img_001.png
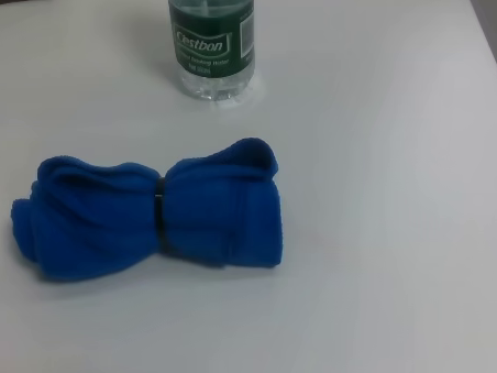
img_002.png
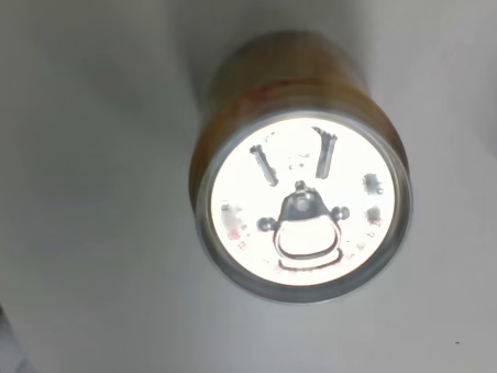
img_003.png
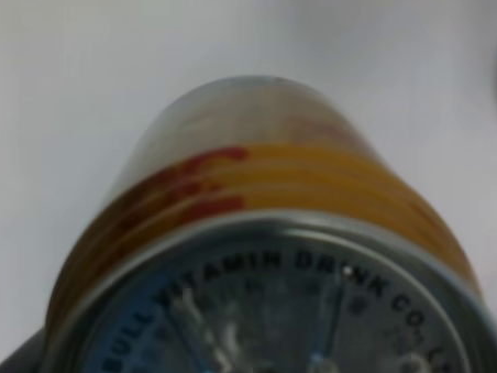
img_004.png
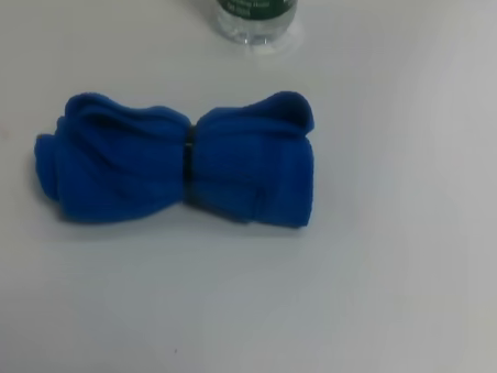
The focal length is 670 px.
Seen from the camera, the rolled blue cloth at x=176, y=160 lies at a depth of 381 mm.
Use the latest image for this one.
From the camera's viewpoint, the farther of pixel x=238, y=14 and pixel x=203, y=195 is pixel x=238, y=14.
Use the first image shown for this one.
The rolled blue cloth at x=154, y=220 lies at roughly 399 mm from the camera.
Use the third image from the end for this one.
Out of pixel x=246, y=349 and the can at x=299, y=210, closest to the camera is the can at x=299, y=210.
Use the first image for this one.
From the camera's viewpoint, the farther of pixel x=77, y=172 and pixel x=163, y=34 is pixel x=163, y=34.
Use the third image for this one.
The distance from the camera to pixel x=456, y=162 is 281 mm.
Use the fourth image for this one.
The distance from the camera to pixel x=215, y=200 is 397 mm.
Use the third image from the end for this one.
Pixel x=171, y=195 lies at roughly 277 mm from the camera.
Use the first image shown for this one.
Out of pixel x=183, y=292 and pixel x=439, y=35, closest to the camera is pixel x=183, y=292.
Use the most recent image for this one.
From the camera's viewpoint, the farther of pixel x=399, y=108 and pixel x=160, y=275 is pixel x=399, y=108.
